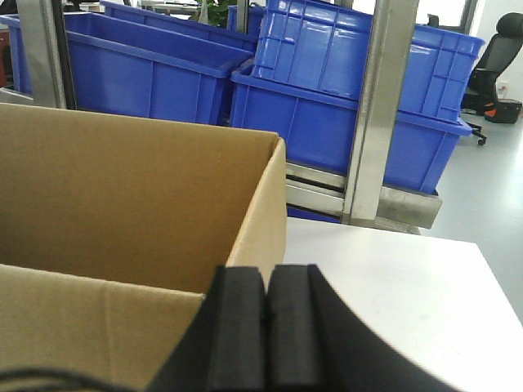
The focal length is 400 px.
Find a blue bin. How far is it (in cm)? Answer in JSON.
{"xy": [315, 122], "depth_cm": 78.6}
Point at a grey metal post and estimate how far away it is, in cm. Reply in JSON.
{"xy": [395, 15], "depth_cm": 67.0}
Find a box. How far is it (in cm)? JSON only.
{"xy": [133, 69], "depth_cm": 80.9}
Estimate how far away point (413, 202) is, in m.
0.822
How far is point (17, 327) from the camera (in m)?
0.216
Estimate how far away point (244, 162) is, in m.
0.434
